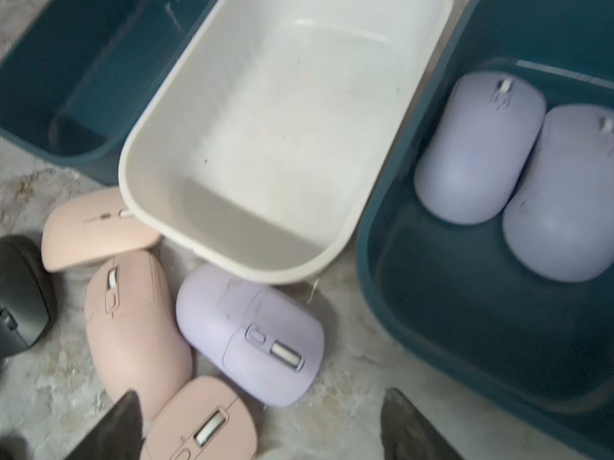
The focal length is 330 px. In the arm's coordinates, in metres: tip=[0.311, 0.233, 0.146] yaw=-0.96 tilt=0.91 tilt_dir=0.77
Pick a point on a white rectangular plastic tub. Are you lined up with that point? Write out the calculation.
White rectangular plastic tub: at (262, 137)
Where the gripper would land, going straight down: (303, 395)
Gap right in the image ≈ -0.027 m
Gap up in the image ≈ 0.181 m
Image right, in the arm's axes = (cos(yaw), sin(yaw)) = (cos(-0.96), sin(-0.96)) = (0.574, -0.819)
Image up, in the arm's axes = (-sin(yaw), cos(yaw)) = (0.819, 0.574)
Move = gap right · image right + gap up · image up = -0.027 · (0.574, -0.819) + 0.181 · (0.819, 0.574) = (0.133, 0.126) m
Target = tip + move = (0.311, 0.233) + (0.133, 0.126) = (0.444, 0.359) m
Length of the move = √(0.133² + 0.126²) = 0.183 m
Lined up (within 0.02 m)? 0.183 ≥ 0.02, so no
